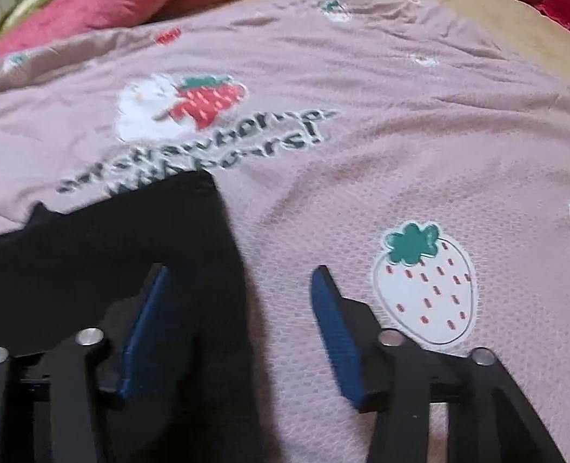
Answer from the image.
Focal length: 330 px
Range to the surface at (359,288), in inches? about 6.9 inches
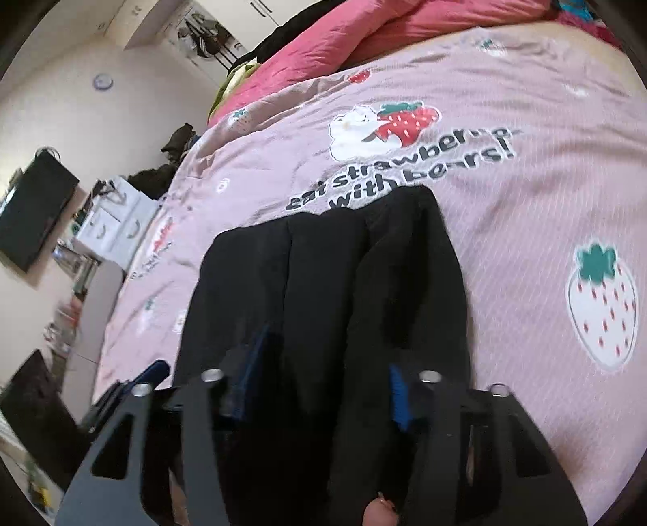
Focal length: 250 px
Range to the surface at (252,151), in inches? about 16.9 inches
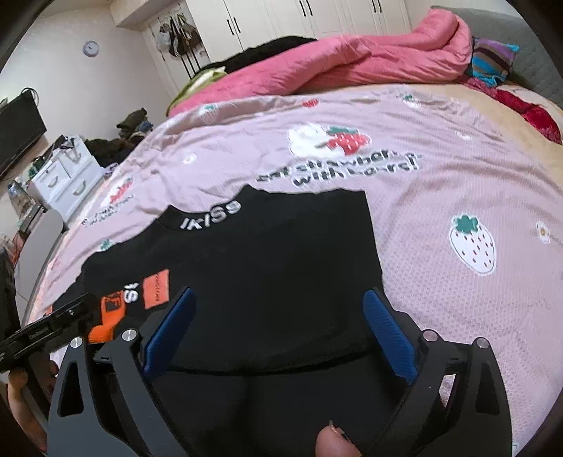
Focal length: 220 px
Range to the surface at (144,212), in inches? about 13.9 inches
